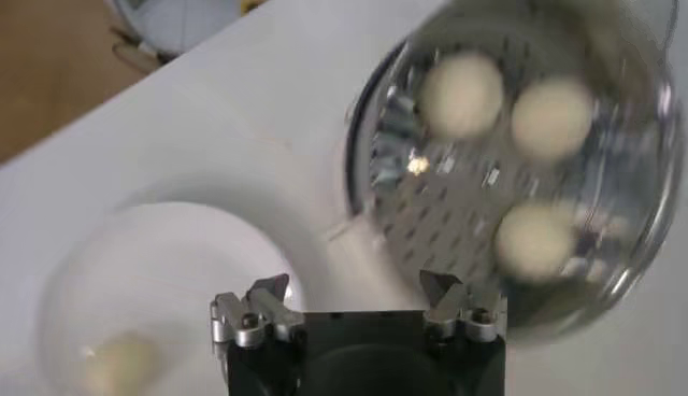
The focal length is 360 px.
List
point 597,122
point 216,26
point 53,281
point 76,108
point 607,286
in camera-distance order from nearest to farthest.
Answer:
1. point 607,286
2. point 597,122
3. point 53,281
4. point 216,26
5. point 76,108

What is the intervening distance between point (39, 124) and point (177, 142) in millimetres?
914

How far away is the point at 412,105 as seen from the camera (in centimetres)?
33.9

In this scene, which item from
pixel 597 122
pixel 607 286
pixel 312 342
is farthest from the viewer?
pixel 597 122

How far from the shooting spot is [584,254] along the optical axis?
36.0 centimetres

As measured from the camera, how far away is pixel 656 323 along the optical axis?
2.014 feet

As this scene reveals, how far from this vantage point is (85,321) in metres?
0.433

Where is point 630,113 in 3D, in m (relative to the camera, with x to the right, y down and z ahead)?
(0.272, -0.087, 0.336)

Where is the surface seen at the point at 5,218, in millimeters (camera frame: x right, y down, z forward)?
(-397, 17, 409)

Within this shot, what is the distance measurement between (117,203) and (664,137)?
584mm

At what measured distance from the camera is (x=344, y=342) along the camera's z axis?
145 mm

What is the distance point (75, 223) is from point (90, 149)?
92 mm

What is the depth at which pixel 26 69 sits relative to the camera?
1011 millimetres

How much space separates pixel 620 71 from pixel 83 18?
130.2cm

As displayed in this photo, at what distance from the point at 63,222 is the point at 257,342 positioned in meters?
0.414

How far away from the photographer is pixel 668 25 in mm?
552

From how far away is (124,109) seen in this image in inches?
16.69

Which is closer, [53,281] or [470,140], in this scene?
[470,140]

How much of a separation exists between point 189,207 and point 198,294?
11.7cm

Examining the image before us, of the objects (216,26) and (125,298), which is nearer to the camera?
(125,298)

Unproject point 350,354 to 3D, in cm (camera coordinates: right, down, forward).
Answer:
(0.2, 5.7, 13.5)

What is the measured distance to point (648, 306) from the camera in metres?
0.610

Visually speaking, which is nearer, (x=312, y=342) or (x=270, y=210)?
(x=312, y=342)
